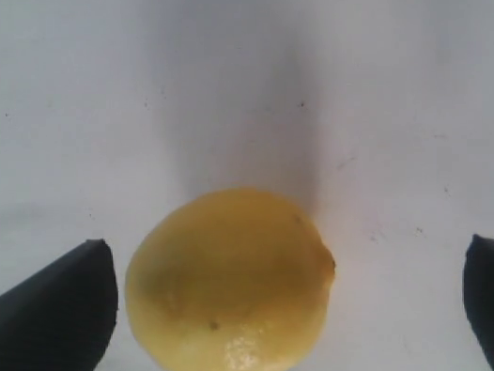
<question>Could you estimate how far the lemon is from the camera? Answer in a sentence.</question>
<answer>The z-distance from the camera to the lemon is 4.7 inches.</answer>
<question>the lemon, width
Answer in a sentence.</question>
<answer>The width of the lemon is 2.3 inches.</answer>
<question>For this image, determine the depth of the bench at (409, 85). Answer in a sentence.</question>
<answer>Measured from the camera, the bench is 6.2 inches away.</answer>
